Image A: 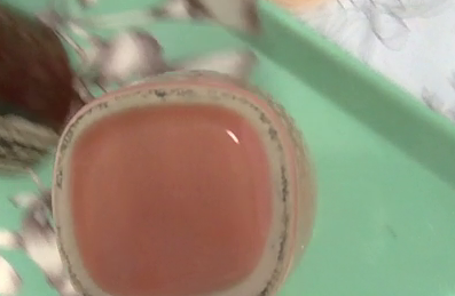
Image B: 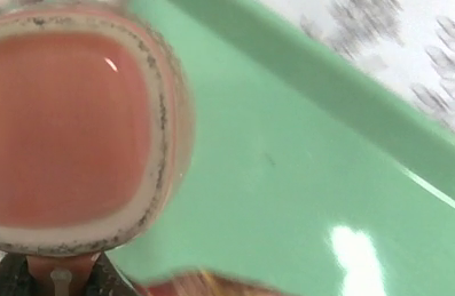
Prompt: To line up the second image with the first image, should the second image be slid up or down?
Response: down

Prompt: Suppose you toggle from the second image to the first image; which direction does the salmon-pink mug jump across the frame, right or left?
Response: right

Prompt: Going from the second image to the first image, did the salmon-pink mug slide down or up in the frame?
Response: down

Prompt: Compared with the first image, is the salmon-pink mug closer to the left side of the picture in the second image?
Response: yes

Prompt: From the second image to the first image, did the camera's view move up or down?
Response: up

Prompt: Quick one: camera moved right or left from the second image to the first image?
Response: left

